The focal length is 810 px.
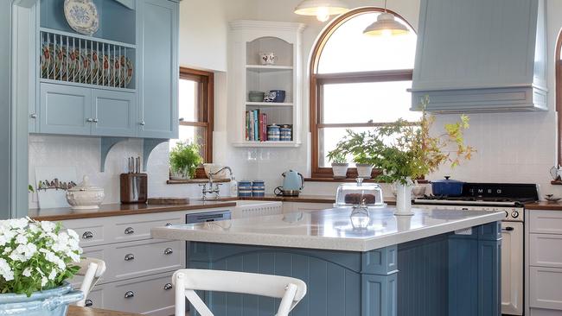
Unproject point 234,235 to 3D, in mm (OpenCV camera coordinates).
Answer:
(-209, 349, 3646)

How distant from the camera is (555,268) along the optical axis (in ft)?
21.2

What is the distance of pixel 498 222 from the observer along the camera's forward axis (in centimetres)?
546

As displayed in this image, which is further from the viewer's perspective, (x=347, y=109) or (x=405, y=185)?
(x=347, y=109)

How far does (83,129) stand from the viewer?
19.1ft

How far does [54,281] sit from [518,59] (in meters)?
5.74

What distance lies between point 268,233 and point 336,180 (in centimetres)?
452

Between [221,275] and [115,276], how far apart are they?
128 inches

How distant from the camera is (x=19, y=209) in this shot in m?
4.80

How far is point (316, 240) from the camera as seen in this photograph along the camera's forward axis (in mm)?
3467

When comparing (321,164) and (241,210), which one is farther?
(321,164)

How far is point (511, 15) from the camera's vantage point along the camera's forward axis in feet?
22.9

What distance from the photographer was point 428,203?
701 centimetres

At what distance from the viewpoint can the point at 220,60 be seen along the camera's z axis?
8.02m

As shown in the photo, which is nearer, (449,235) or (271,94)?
(449,235)

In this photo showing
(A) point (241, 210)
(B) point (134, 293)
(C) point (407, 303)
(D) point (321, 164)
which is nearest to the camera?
(C) point (407, 303)

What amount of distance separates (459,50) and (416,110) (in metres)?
0.87

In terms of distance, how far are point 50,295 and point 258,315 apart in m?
2.16

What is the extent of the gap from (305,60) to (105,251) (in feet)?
11.7

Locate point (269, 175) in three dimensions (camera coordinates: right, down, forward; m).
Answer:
(-0.12, 0.19, 8.47)

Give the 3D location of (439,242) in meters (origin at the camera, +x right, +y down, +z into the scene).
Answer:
(1.05, 0.56, 5.35)

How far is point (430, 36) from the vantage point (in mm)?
7305

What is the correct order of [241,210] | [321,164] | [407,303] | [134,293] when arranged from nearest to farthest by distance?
[407,303]
[134,293]
[241,210]
[321,164]
